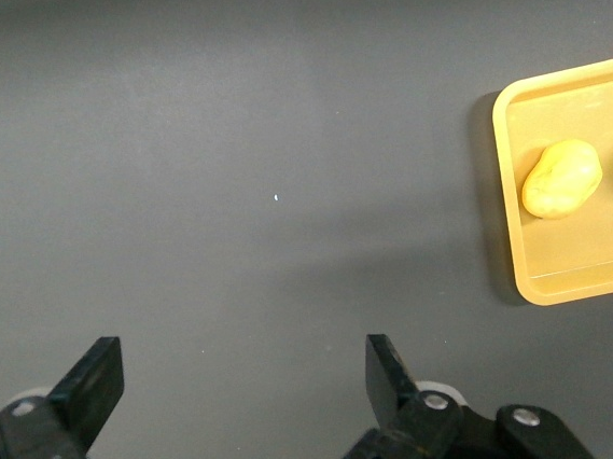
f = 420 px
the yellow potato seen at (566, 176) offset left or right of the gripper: right by 33 centimeters
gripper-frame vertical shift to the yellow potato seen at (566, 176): up by 7 centimeters
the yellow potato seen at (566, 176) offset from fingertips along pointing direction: 29 centimeters
